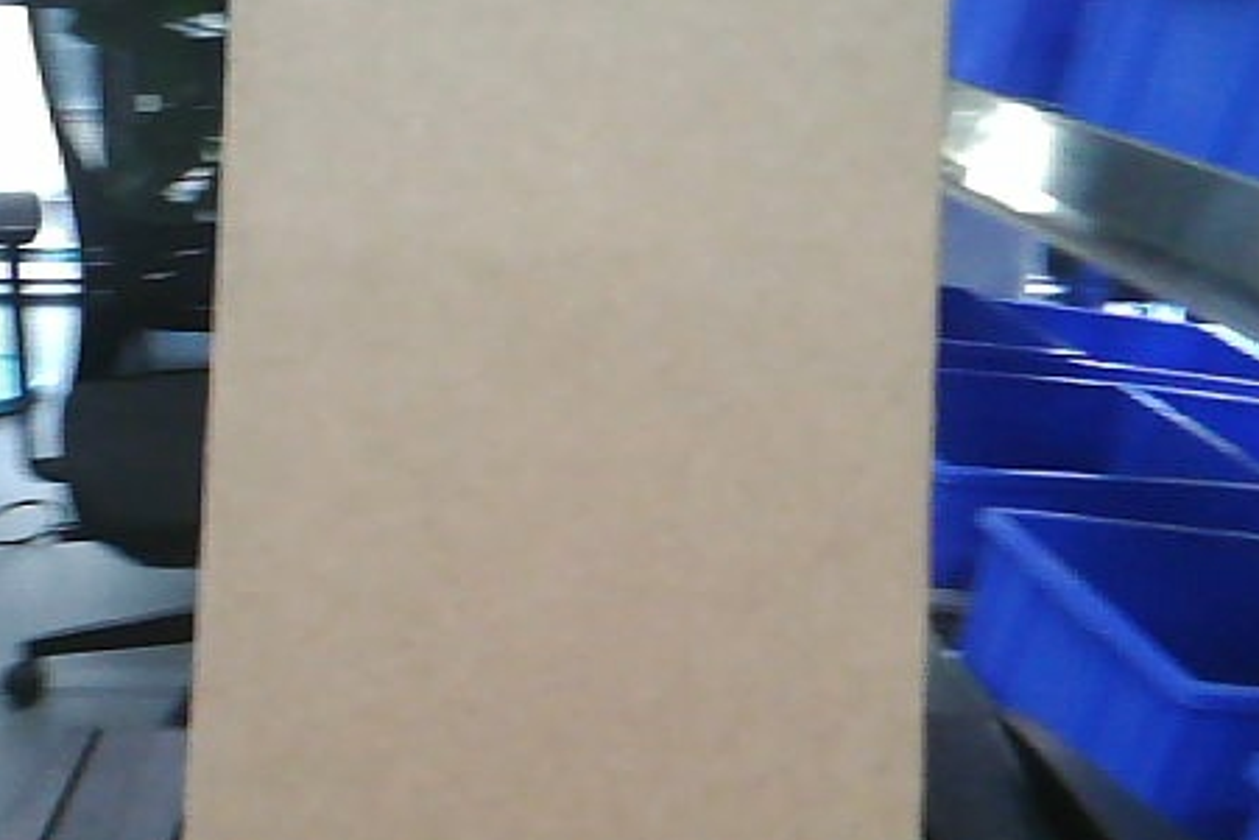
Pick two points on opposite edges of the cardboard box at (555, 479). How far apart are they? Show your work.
Actual size ~ 4.6 cm
Edges: (208, 468), (927, 491)
Size in the image = sqrt((927 - 208)**2 + (491 - 468)**2) = 719 px
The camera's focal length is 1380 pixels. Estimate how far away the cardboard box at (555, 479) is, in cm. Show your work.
Depth = focal length * actual size / size in the image = 1380 * 4.6 / 719 = 8.8 cm
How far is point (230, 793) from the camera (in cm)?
8.6
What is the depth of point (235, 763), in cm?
8.6
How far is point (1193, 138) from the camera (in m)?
1.084
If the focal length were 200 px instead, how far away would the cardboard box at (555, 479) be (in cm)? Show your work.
Depth = focal length * actual size / size in the image = 200 * 4.6 / 719 = 1.3 cm
